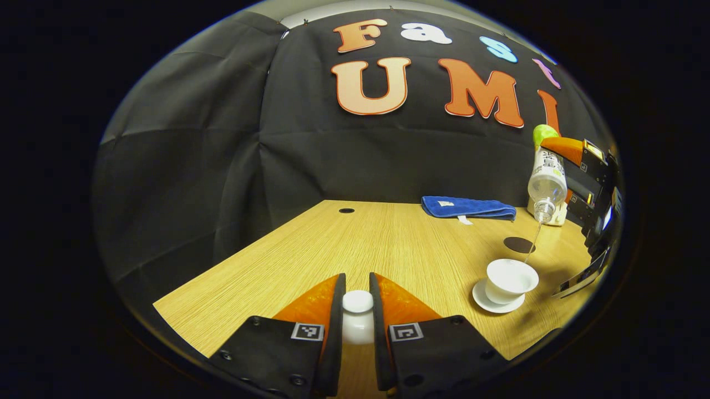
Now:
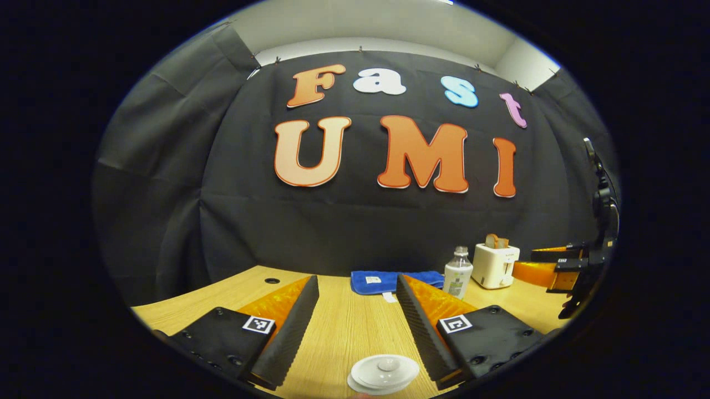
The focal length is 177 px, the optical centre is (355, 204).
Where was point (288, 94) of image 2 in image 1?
[335, 43]
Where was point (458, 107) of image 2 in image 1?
[502, 60]
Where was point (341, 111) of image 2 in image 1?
[397, 54]
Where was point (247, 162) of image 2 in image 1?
[308, 99]
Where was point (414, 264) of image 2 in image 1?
[480, 191]
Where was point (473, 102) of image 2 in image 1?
[513, 59]
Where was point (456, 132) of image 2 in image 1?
[506, 78]
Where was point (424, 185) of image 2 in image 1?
[486, 116]
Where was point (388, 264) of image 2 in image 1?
[456, 190]
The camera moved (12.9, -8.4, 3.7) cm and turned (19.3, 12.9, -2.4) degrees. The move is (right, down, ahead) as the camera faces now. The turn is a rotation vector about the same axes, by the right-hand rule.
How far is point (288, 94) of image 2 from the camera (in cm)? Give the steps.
Same point in image 1: (335, 43)
Lens distortion: too large to triangulate
Depth by eye ≈ 64.1 cm
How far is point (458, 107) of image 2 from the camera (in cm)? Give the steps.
Same point in image 1: (502, 60)
Lens distortion: too large to triangulate
Depth by eye ≈ 60.9 cm
